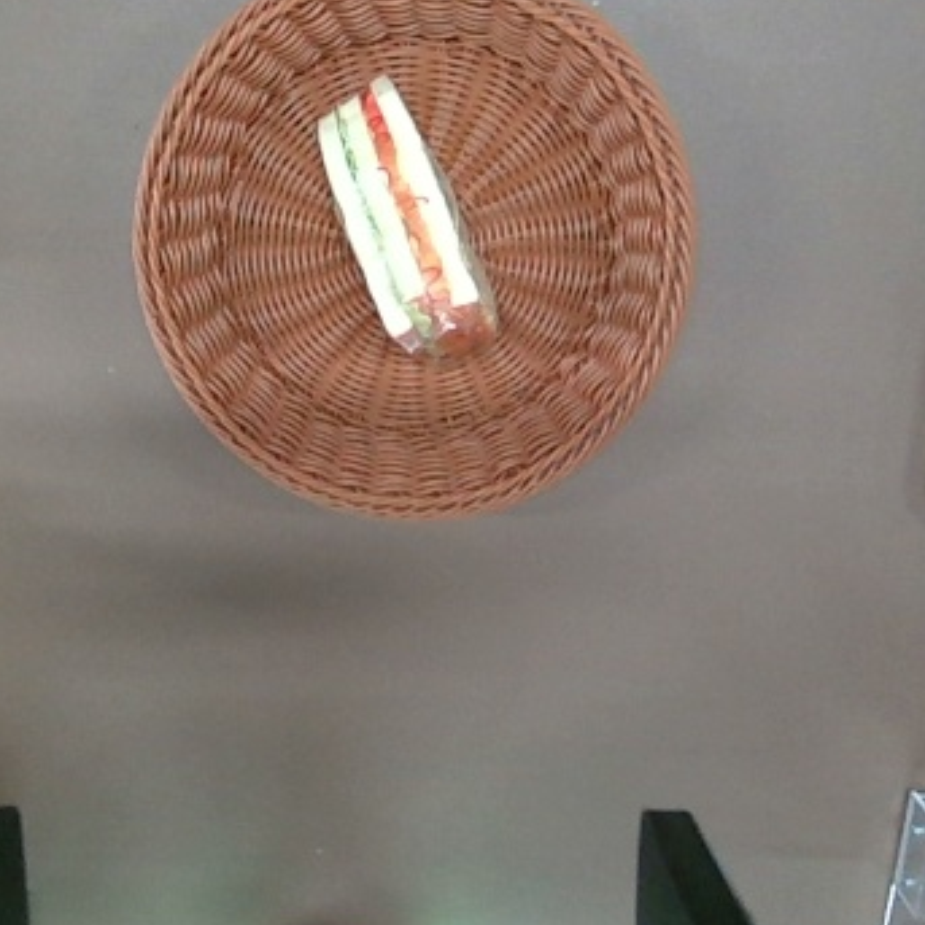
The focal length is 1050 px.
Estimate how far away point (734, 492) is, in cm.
64.2
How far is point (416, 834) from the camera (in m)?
0.72
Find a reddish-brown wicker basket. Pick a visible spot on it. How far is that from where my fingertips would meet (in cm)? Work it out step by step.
Where the fingertips would meet: at (339, 826), depth ≈ 16.3 cm
Reddish-brown wicker basket: at (538, 111), depth ≈ 56.4 cm
Forward = object depth − fingertip depth = 56.4 − 16.3 = 40.1 cm
Right of the fingertips ≈ 7.7 cm
Down from the fingertips ≈ -25.8 cm
Distance = √(forward² + right² + down²) = √(40.1² + 7.7² + (-25.8)²) = 48.3 cm
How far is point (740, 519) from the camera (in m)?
0.65
